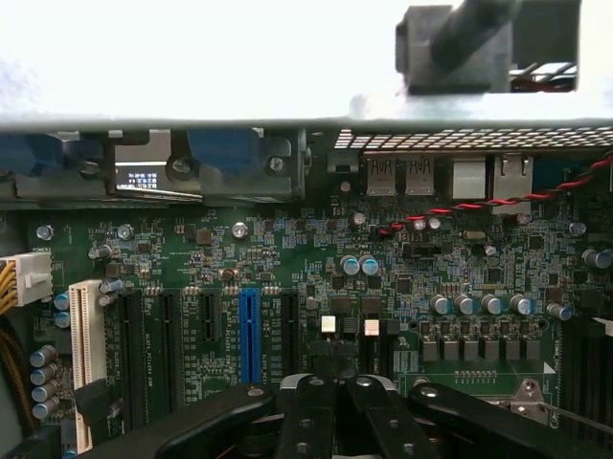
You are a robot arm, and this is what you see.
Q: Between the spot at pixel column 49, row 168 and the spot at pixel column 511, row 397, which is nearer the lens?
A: the spot at pixel column 49, row 168
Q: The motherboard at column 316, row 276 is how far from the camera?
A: about 196 millimeters
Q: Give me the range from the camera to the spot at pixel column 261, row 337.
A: about 198 millimeters
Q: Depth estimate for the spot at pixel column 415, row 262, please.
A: about 195 millimeters
